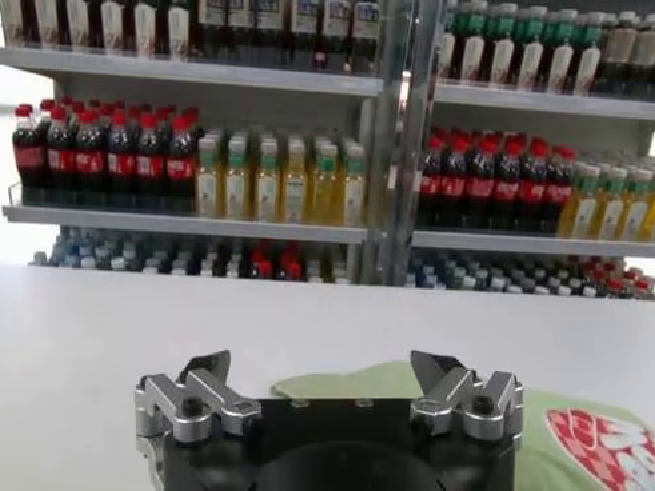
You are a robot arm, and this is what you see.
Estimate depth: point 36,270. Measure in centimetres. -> 53
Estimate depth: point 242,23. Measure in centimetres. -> 100
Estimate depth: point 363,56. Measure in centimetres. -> 107
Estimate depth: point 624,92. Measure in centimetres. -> 117
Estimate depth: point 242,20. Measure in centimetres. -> 100
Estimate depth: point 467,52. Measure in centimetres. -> 108
